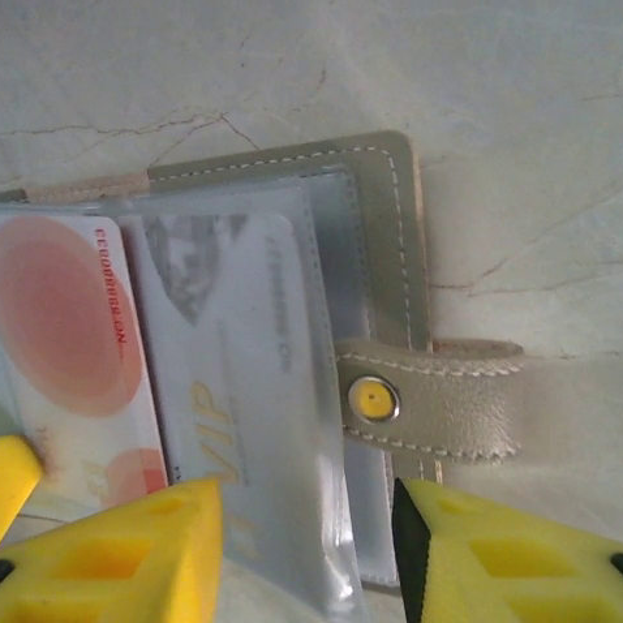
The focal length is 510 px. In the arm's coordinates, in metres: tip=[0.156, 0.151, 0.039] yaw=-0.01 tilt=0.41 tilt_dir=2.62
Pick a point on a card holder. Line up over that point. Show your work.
Card holder: pixel (452, 395)
Spot straight below the gripper: (329, 470)
Error right in the picture ≈ 0.023 m
Error up in the picture ≈ 0.016 m
Picture right, in the arm's axes = (cos(yaw), sin(yaw)) = (cos(-0.01), sin(-0.01)) = (1.000, -0.010)
Picture up, in the arm's axes = (-sin(yaw), cos(yaw)) = (0.010, 1.000)
Move = error right · picture right + error up · picture up = 0.023 · (1.000, -0.010) + 0.016 · (0.010, 1.000) = (0.023, 0.016) m
Goal = tip + move = (0.156, 0.151) + (0.023, 0.016) = (0.179, 0.167) m
Length of the move = √(0.023² + 0.016²) = 0.028 m
Lined up before the move (within 0.02 m)? 0.028 ≥ 0.02, so no
